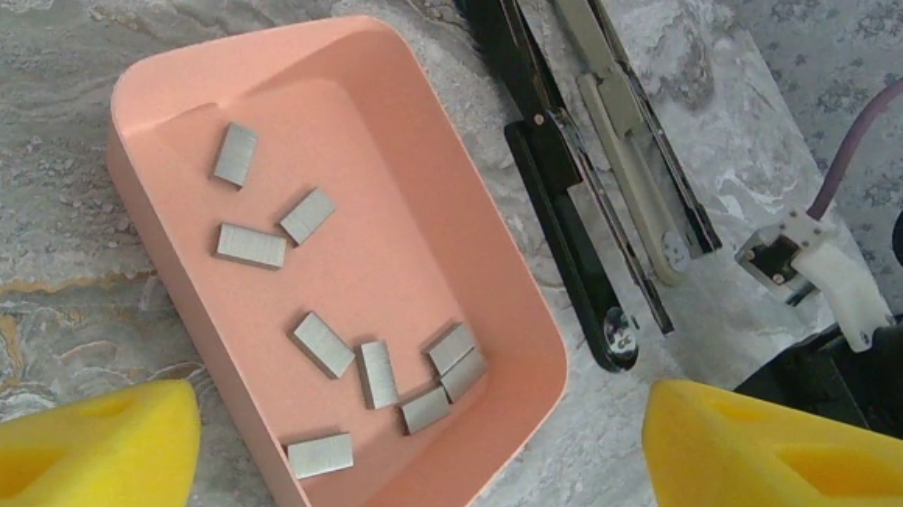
Camera-relative depth: does the tray at (217, 69) move closer or farther to get to the opened stapler?
Farther
Is the opened stapler currently positioned left of the claw? Reply YES or NO.
NO
Looking at this image, is the opened stapler placed to the right or the left of the tray at (217, 69)?
Right
